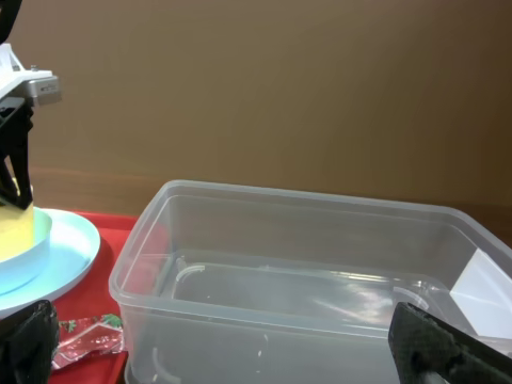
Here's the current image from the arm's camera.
When adding a border on one side to centre the light blue plate at (74, 236), which side gets the border, right or left?
A: right B: left
=> B: left
To reach the red tray at (89, 302) from the image centre, should the gripper move towards or away from the image's right edge?
A: towards B: away from
=> B: away from
